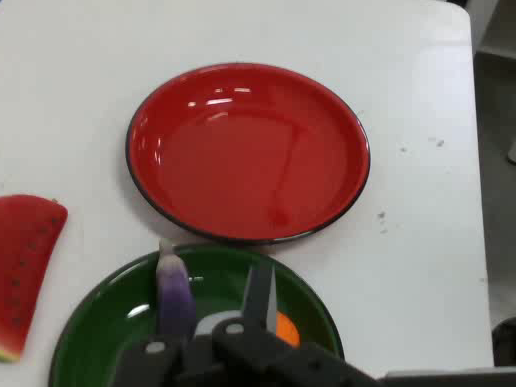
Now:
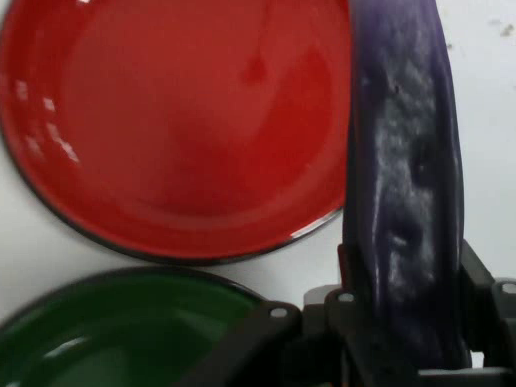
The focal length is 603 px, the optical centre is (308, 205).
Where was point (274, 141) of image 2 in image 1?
[293, 192]
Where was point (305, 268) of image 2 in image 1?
[312, 263]
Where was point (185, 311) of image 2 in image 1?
[234, 274]
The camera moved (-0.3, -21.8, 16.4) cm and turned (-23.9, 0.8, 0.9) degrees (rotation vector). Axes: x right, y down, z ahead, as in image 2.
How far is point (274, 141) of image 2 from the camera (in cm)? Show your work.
Match in image 1: (293, 192)
Lens distortion: small
Corrected for the turn = (293, 192) rotated by (23.9, -0.8, -0.9) degrees = (280, -78)
Shift in y = -78 - 141 = -219 px
Pixels from centre = -78 - 205 = -283 px
Depth = (focal length * move down - pixels from centre * move ahead) / shift = (603 * (-21.8) - (-283) * 16.4) / (-219) = (-13145.4 - (-4641.2)) / (-219) = -8504.2 / (-219) = 38.8 cm
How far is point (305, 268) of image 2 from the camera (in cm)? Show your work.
Match in image 1: (312, 263)
Lens distortion: small
Corrected for the turn = (312, 263) rotated by (23.9, -0.8, -0.9) degrees = (302, 4)
Shift in y = 4 - 268 = -264 px
Pixels from centre = 4 - 205 = -201 px
Depth = (focal length * move down - pixels from centre * move ahead) / shift = (603 * (-21.8) - (-201) * 16.4) / (-264) = (-13145.4 - (-3296.4)) / (-264) = -9849 / (-264) = 37.3 cm
